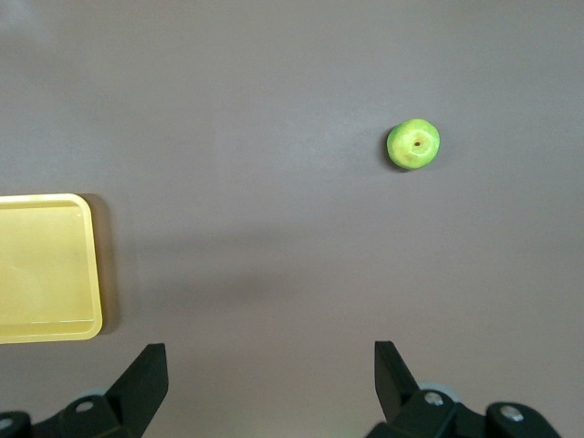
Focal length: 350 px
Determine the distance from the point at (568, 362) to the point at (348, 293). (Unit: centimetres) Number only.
44.6

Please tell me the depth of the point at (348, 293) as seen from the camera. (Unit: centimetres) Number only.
65.2

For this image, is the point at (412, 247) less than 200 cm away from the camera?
yes

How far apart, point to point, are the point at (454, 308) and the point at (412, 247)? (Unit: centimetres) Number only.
14.4

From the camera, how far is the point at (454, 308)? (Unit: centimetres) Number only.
65.6

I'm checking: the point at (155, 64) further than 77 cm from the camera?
no

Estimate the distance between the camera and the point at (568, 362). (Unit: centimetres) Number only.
67.0

